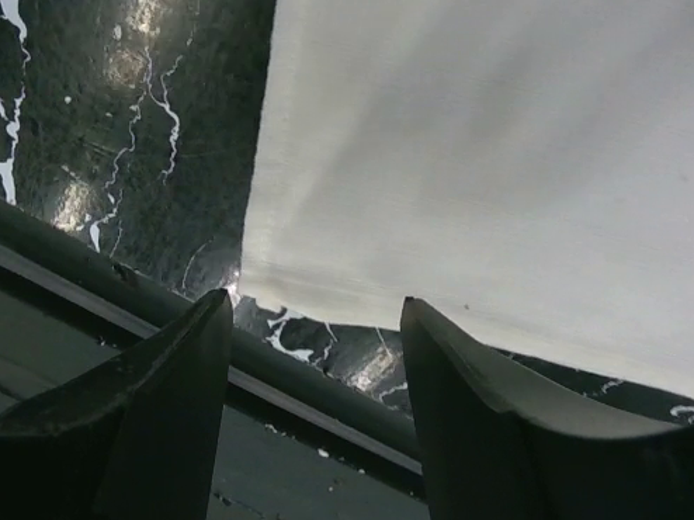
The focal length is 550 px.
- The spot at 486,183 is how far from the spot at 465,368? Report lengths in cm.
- 8.9 cm or so.
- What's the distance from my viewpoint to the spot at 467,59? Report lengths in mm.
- 149 mm.
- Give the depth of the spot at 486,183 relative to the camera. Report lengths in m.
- Maybe 0.170 m.
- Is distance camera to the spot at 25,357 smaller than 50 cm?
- yes
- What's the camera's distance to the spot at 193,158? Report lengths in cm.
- That's 17.7 cm.
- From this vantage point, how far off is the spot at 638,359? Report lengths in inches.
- Looks like 8.2 in.
